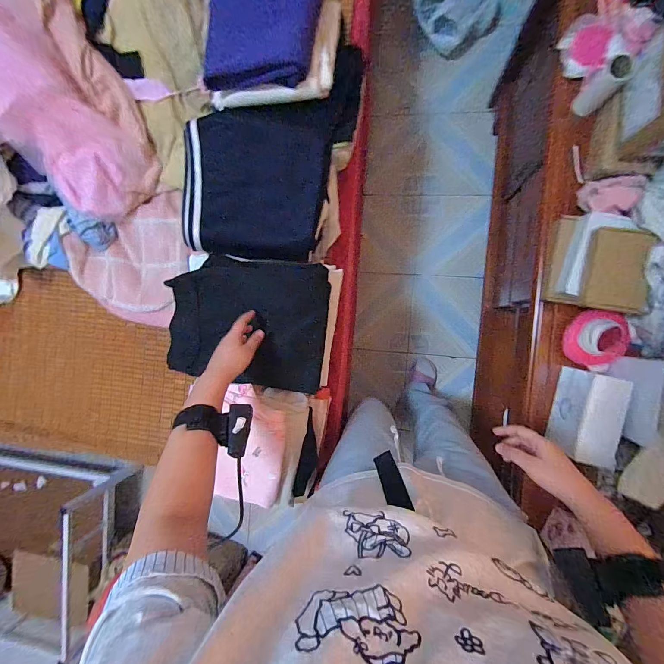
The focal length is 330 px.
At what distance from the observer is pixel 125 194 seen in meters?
0.806

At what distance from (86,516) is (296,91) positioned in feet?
4.954

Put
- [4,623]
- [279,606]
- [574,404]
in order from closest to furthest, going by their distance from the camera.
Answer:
[279,606], [574,404], [4,623]

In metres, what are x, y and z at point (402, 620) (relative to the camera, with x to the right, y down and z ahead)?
(0.049, 0.199, 0.225)

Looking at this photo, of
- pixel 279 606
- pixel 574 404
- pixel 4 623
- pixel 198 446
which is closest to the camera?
pixel 279 606

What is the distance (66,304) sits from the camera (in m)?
0.935

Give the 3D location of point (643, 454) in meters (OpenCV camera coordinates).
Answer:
(0.496, 0.195, 0.520)

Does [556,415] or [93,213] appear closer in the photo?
[556,415]

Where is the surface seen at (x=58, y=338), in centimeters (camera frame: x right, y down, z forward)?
(-80.2, 2.0, 95.5)

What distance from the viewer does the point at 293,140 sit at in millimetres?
598

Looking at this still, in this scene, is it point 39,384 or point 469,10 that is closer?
point 39,384

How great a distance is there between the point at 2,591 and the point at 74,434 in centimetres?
103.2

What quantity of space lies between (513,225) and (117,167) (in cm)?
105.0

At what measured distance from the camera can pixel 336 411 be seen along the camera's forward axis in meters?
0.804

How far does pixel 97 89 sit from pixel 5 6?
18.9 cm

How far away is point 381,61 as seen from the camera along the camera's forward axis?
1.204 meters

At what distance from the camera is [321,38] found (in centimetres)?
58.5

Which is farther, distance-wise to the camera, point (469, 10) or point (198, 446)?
point (469, 10)

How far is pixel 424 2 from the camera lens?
1.115 metres

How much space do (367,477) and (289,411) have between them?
18.1 cm

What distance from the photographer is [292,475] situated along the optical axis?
63.5cm

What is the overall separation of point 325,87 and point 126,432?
995 millimetres

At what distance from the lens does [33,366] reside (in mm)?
983
